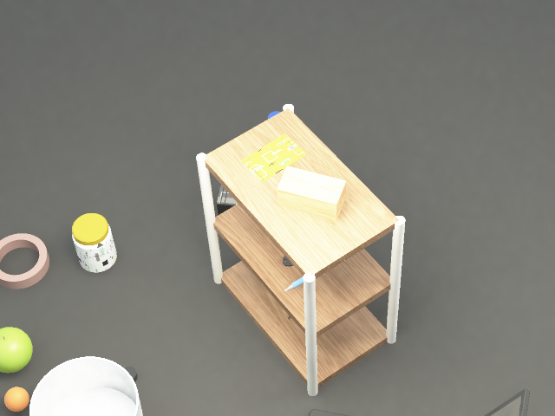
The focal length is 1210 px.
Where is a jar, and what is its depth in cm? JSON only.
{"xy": [94, 243], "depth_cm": 207.4}
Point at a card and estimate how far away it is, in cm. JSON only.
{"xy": [273, 158], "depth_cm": 184.6}
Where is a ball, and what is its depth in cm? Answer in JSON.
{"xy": [16, 399], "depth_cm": 196.0}
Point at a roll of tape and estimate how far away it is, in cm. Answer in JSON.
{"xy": [35, 271], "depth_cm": 212.3}
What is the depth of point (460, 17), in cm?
248.9
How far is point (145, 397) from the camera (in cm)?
199.5
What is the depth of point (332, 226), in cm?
176.6
